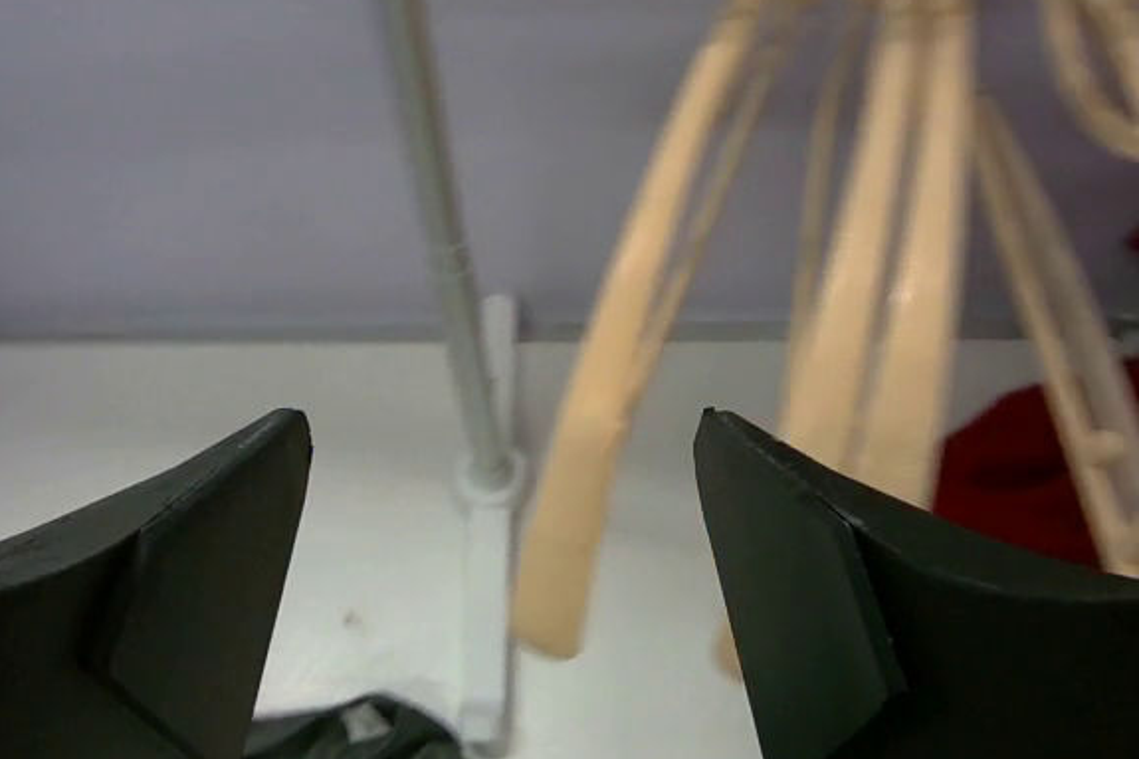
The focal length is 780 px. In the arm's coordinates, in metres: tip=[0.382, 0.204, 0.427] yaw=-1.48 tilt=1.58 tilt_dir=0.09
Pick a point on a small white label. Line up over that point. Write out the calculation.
Small white label: pixel (367, 726)
Spot straight below the gripper: (551, 642)
Gap right in the image ≈ -0.147 m
Gap up in the image ≈ 0.054 m (as if seen from straight overhead; perspective puts the point's pixel below the landing spot)
Image right, in the arm's axes = (cos(yaw), sin(yaw)) = (cos(-1.48), sin(-1.48)) = (0.091, -0.996)
Image up, in the arm's axes = (-sin(yaw), cos(yaw)) = (0.996, 0.091)
Move = gap right × image right + gap up × image up = -0.147 × (0.091, -0.996) + 0.054 × (0.996, 0.091) = (0.040, 0.151) m
New position = tip + move = (0.382, 0.204) + (0.040, 0.151) = (0.422, 0.355) m
Distance to move = √(0.040² + 0.151²) = 0.156 m
Lined up to begin with (within 0.02 m)? 0.156 ≥ 0.02, so no
